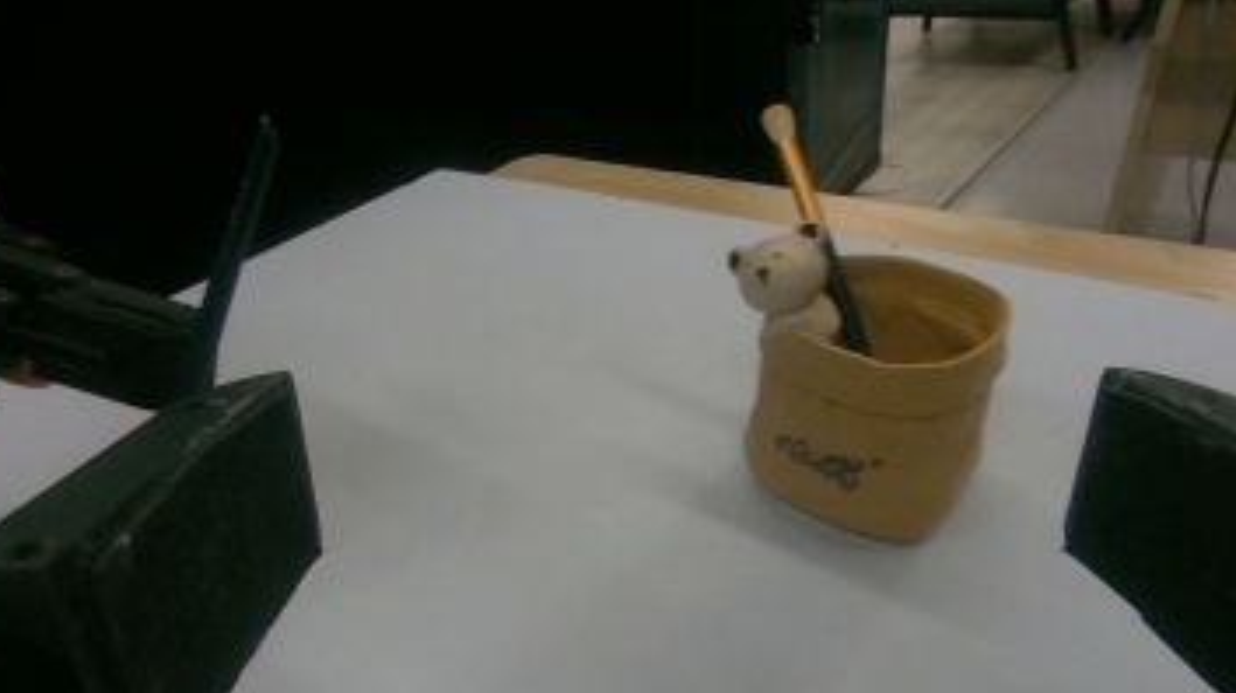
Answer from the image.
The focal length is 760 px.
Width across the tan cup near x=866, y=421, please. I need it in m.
It's about 0.072 m across.

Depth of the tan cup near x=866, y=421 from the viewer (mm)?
Close to 238 mm.

